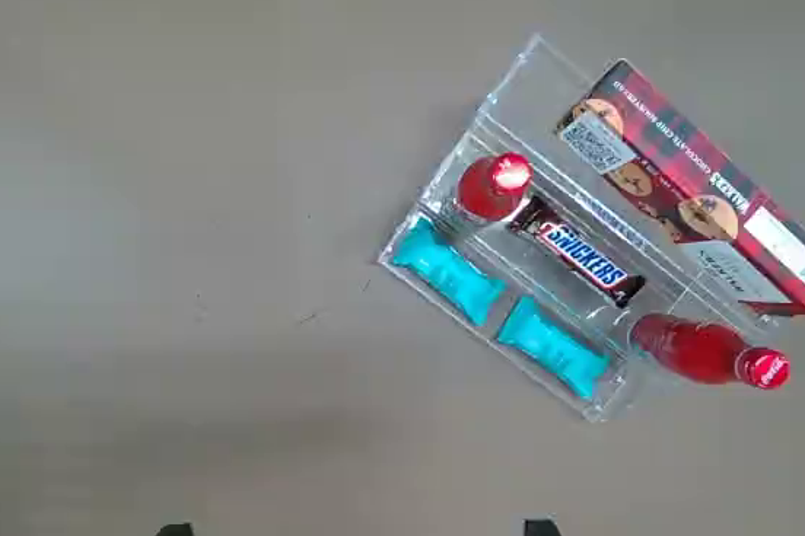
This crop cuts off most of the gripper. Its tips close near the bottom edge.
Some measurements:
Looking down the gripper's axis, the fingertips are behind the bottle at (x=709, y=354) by 28.3 centimeters.
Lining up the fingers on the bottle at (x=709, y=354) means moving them 25.1 centimeters to the right and 0.2 centimeters up.
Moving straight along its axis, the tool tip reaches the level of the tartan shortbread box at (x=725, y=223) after 25.7 centimeters.
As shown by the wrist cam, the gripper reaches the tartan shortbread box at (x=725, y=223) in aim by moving up.
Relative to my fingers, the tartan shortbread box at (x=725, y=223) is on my right.
